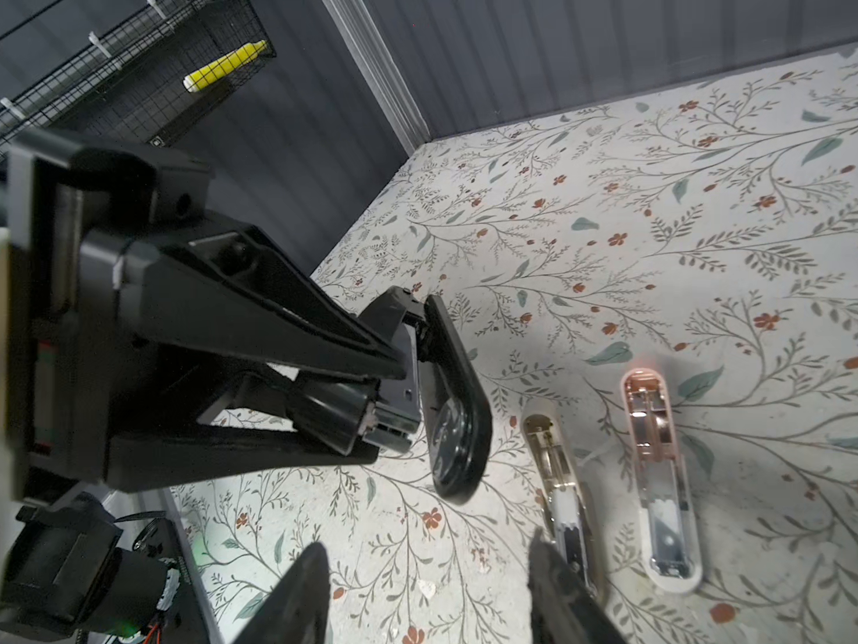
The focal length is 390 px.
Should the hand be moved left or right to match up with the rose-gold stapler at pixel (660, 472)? right
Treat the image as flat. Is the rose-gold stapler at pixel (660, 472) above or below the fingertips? above
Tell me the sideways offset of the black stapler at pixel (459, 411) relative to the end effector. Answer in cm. right by 1.2 cm
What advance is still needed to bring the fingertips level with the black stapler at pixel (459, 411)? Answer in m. around 0.052 m
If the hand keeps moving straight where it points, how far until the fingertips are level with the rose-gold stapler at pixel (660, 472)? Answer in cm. around 10.0 cm
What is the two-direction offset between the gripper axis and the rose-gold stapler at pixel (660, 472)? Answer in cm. right by 13.0 cm / down by 7.1 cm
